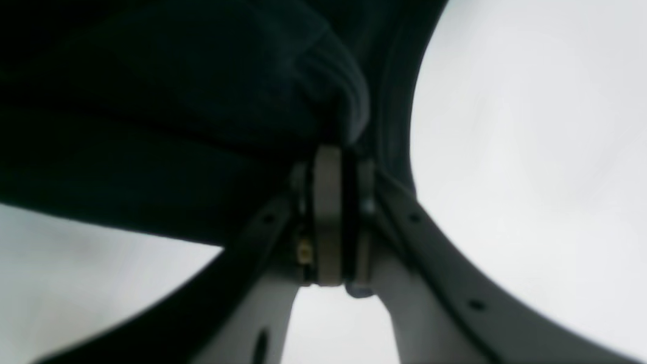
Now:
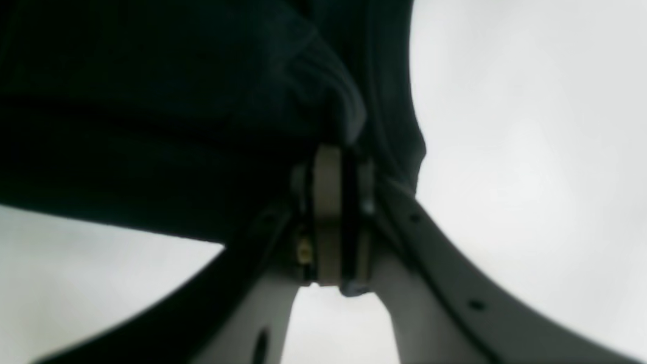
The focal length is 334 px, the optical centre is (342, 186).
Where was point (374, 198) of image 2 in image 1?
on the gripper
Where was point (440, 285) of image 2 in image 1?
on the gripper
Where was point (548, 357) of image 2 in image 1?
on the gripper
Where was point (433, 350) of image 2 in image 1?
on the gripper
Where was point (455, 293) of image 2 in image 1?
on the gripper
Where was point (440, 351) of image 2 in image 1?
on the gripper
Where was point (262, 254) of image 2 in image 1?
on the gripper
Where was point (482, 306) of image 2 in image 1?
on the gripper
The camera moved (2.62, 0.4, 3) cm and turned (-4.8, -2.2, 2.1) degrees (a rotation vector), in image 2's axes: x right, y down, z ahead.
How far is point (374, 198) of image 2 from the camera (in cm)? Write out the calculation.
In image 1: it moves with the camera, so can't triangulate
Depth: about 9.3 cm
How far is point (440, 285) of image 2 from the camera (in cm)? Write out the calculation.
In image 1: it moves with the camera, so can't triangulate
Depth: about 6.1 cm
